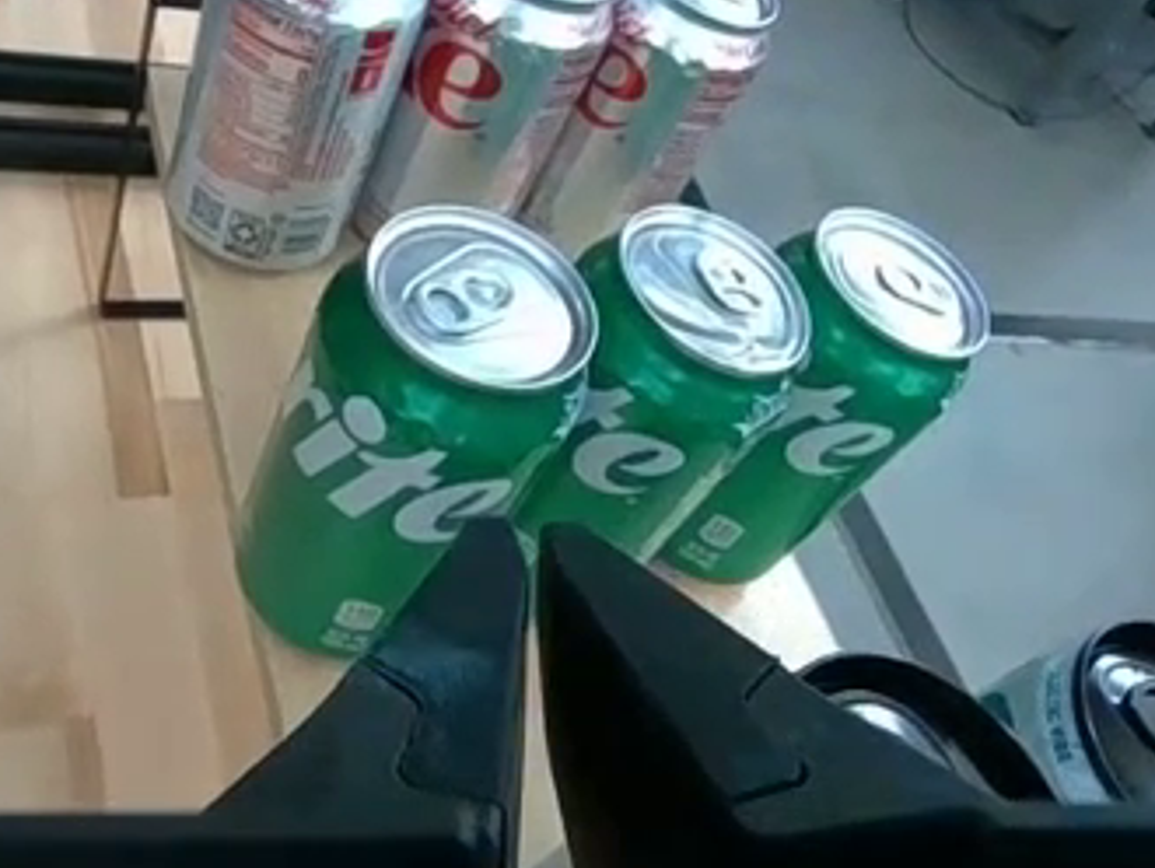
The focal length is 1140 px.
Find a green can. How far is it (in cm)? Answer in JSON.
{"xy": [432, 400], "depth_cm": 23.9}
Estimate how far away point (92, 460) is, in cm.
50.1
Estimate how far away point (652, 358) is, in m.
0.27
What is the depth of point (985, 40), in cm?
310.4
